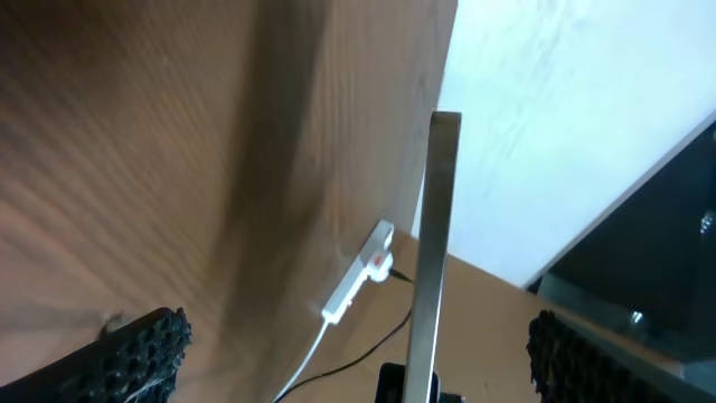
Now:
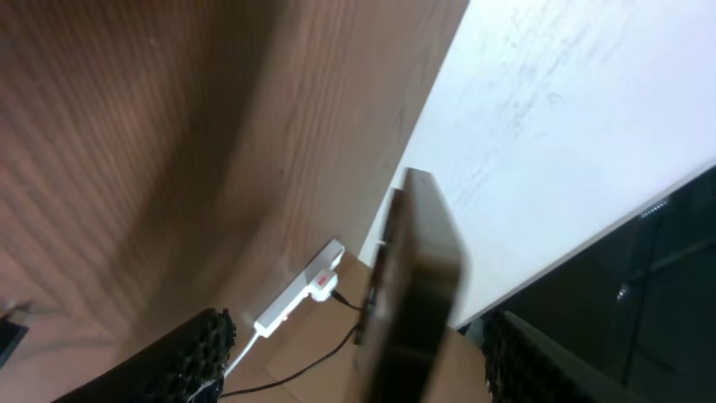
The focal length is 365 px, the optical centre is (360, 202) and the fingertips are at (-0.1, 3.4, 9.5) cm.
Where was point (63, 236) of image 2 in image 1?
[131, 251]
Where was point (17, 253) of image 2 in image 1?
[98, 270]
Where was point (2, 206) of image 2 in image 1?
[78, 232]
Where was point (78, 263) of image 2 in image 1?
[150, 274]
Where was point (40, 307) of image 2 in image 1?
[128, 316]
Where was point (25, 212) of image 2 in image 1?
[97, 235]
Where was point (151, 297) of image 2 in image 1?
[226, 302]
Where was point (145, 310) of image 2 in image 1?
[222, 312]
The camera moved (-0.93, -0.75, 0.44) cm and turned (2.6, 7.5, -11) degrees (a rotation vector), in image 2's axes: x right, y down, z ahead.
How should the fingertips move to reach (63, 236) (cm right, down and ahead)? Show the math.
Same point in image 1: (131, 251)
Lens distortion: small
Corrected for the turn = (131, 251) rotated by (-2.6, -7.5, 11) degrees = (49, 219)
Shift in y = 219 - 236 = -17 px
Pixels from centre = 219 - 202 = 17 px
Depth = (focal length × move down - pixels from centre × move ahead) / shift = (365 × (-0.75) - 17 × 0.44) / (-17) = (-273.75 - 7.48) / (-17) = -281.23 / (-17) = 16.5 cm
Right of the camera ≈ -13.6 cm
Down from the camera ≈ 1.6 cm
From the fingertips = (right, down, depth) - fingertips = (-13.6, 1.6, 16.5) - (-0.1, 3.4, 9.5) = (-13.5, -1.8, 7.0) cm
If I closed now, would that point be between the fingertips? no
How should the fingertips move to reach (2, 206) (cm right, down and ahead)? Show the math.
Same point in image 1: (78, 232)
Lens distortion: small
Corrected for the turn = (78, 232) rotated by (-2.6, -7.5, 11) degrees = (-10, 187)
Shift in y = 187 - 206 = -19 px
Pixels from centre = 187 - 202 = -15 px
Depth = (focal length × move down - pixels from centre × move ahead) / shift = (365 × (-0.75) - (-15) × 0.44) / (-19) = (-273.75 - (-6.6)) / (-19) = -267.15 / (-19) = 14.1 cm
Right of the camera ≈ -14.0 cm
Down from the camera ≈ 0.2 cm
From the fingertips = (right, down, depth) - fingertips = (-14.0, 0.2, 14.1) - (-0.1, 3.4, 9.5) = (-13.9, -3.2, 4.6) cm
If I closed now, would that point be between the fingertips? no
